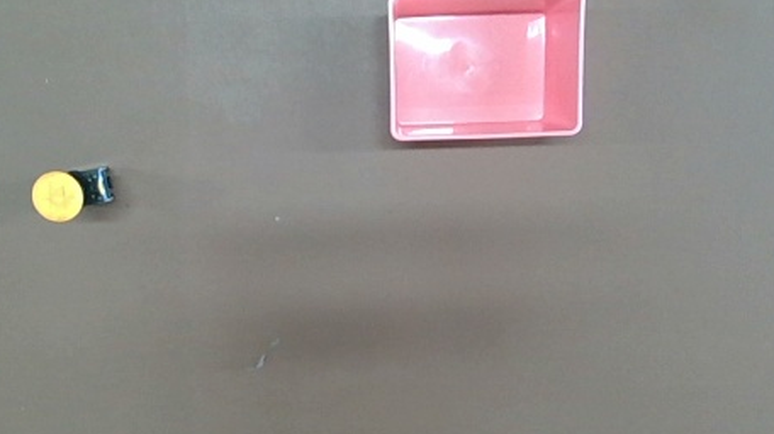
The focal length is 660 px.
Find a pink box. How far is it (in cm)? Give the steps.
Position in the image: (487, 58)
Endpoints: (391, 65), (581, 60)
Size in pixels = √((581 − 391)² + (65 − 60)²) = 190 px
Real size ≈ 15.2 cm
Depth = focal length × real size / size in pixels = 660 × 15.2 / 190 = 52.8 cm
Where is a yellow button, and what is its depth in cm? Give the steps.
Position in the image: (56, 192)
Endpoints: (33, 196), (84, 196)
Size in pixels = 84 − 33 = 51 px
Real size ≈ 4.0 cm
Depth = focal length × real size / size in pixels = 660 × 4.0 / 51 = 51.8 cm
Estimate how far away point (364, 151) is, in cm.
57.1
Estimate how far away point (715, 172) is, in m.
0.570
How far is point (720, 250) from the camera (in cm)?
58.1
